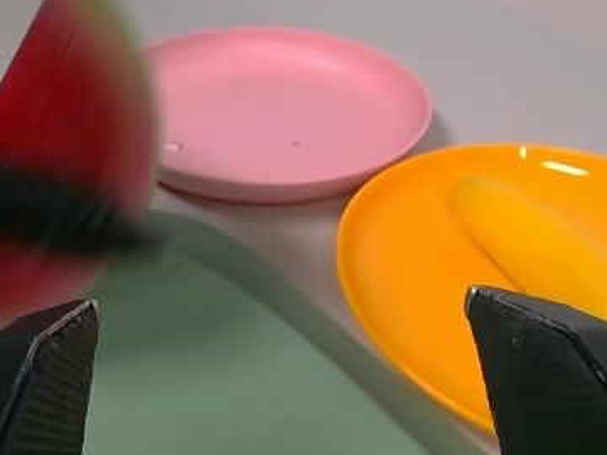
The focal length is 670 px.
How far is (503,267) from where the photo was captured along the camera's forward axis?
1.016 ft

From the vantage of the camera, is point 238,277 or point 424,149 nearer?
point 238,277

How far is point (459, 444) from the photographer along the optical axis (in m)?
0.23

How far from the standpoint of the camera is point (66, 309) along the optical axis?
3.64 inches

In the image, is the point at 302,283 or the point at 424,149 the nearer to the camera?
the point at 302,283

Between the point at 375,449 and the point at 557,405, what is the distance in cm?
16.4

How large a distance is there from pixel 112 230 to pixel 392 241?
146mm

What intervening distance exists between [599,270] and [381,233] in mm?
95

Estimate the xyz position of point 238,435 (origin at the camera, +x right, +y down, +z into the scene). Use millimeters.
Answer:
(-23, 75, 233)

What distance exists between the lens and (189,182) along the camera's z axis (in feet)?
1.12

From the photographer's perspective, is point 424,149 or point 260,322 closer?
point 260,322

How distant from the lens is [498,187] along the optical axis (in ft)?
1.13

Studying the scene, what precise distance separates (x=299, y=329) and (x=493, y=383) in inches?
7.19

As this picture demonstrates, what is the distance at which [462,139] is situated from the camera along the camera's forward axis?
415 mm

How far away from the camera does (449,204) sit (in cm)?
33.9

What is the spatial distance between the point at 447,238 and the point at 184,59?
242mm

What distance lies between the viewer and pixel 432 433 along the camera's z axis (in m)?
0.24

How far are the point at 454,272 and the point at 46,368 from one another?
24.9 centimetres

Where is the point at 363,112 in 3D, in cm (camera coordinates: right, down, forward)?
(3.6, -7.1, 42.8)

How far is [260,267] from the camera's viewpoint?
30.5cm

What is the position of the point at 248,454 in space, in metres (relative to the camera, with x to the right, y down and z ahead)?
(-0.019, 0.080, 0.228)
